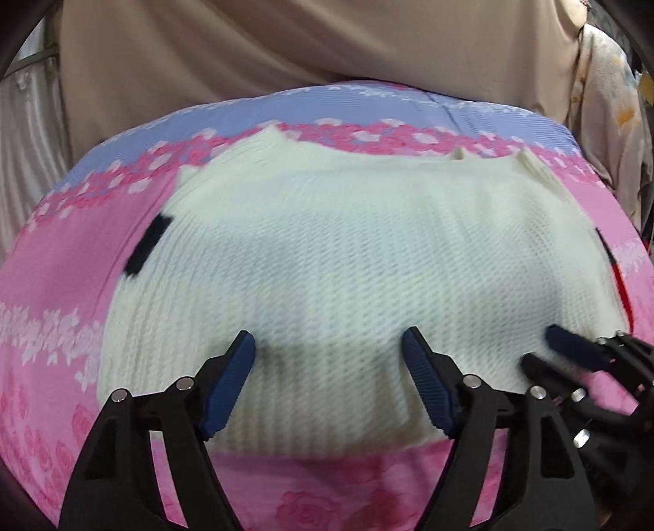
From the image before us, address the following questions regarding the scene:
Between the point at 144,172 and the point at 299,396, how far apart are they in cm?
34.2

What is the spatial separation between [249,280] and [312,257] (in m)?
0.034

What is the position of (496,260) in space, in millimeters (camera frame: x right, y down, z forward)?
(97, -5, 120)

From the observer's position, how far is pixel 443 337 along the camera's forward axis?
10.2cm

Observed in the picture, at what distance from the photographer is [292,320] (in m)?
0.108

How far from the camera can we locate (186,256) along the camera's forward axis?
4.99 inches

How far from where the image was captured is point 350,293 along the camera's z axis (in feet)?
0.373

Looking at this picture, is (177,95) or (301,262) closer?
(301,262)

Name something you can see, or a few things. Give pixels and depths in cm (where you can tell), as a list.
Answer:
- patterned cloth (605, 123)
- white knitted garment (348, 262): 12.4 cm

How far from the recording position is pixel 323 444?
0.280ft

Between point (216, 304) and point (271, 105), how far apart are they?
1.254 ft

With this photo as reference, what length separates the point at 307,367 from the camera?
0.098 metres

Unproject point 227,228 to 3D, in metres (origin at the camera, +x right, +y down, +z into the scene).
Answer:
(-0.060, -0.025, 0.141)

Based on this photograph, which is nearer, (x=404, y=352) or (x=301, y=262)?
(x=404, y=352)

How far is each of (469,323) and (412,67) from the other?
1.902 feet

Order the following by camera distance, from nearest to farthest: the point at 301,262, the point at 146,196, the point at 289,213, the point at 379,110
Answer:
the point at 301,262
the point at 289,213
the point at 146,196
the point at 379,110

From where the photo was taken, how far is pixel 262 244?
133 mm

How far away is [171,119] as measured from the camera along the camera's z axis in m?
0.346
